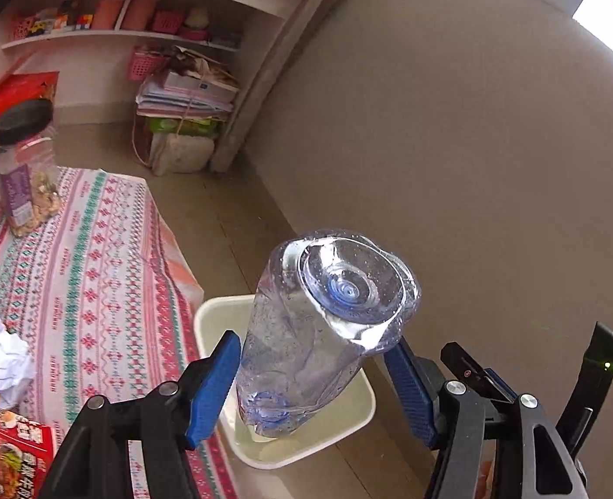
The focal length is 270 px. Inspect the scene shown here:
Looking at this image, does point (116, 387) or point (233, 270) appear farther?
point (233, 270)

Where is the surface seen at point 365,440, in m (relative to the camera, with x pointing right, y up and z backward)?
(0.148, -0.478, -0.538)

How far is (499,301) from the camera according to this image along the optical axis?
414 mm

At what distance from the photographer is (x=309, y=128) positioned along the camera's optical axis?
2.458ft

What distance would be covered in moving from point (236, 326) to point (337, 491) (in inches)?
17.80

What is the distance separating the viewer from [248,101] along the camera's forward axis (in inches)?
30.16

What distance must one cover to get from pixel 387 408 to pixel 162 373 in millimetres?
574

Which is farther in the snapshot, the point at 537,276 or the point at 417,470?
the point at 417,470

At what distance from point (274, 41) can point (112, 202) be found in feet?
2.21

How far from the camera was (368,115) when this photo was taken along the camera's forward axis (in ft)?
1.97

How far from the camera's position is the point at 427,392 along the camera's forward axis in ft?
0.23

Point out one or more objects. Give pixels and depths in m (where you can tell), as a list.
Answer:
- black-lidded jar [26,167]
- white bin [213,315]: 0.336 m
- snack packet [17,464]
- clear plastic bottle [318,328]

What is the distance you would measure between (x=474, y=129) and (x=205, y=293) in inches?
28.20

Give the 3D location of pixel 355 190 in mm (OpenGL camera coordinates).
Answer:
(121, 149, -652)

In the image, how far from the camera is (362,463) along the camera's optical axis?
0.49 metres

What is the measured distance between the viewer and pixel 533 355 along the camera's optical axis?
0.35 meters

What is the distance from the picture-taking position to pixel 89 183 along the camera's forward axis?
0.33 m

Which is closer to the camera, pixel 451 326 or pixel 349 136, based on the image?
pixel 451 326
